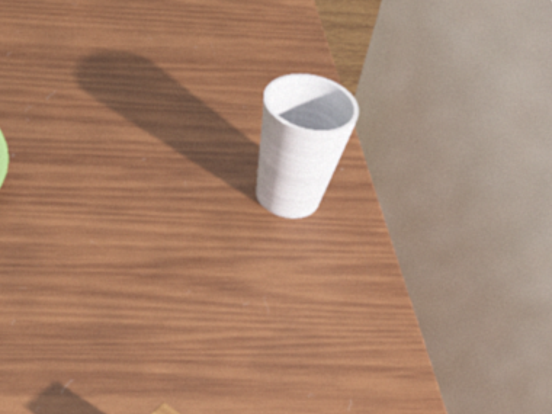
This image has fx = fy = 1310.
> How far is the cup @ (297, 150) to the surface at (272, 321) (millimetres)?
137 mm
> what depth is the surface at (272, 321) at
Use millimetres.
998 mm
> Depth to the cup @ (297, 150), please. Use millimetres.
1033 mm
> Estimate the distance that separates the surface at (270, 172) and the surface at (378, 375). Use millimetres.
192 mm
